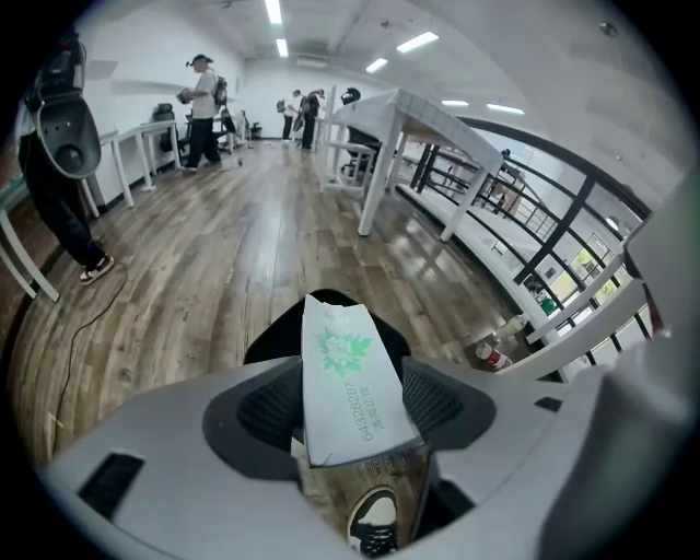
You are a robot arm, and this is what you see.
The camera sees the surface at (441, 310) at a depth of 70.2cm.
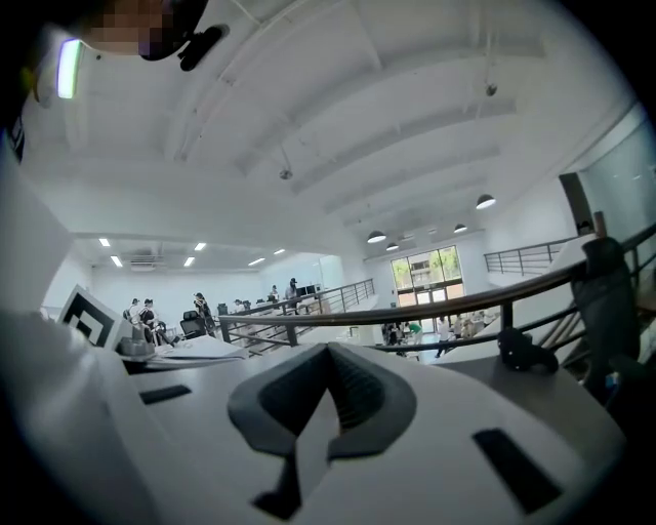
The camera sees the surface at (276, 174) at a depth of 299.3cm.
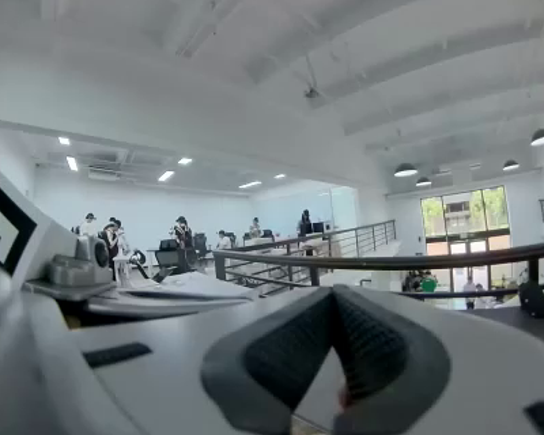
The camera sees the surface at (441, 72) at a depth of 231.3cm.
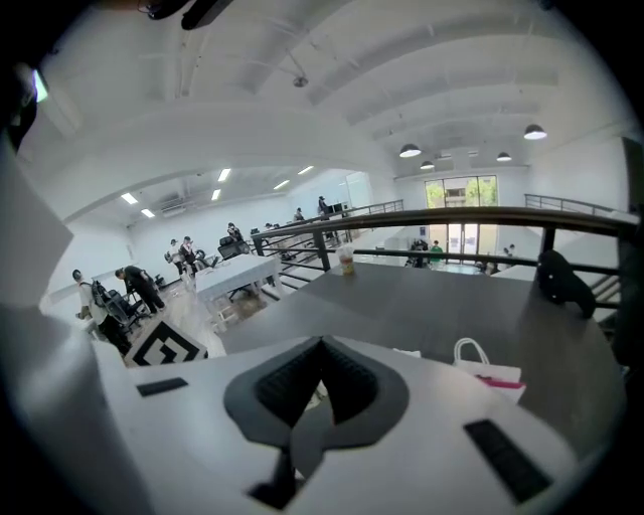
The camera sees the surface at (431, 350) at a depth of 29.4cm.
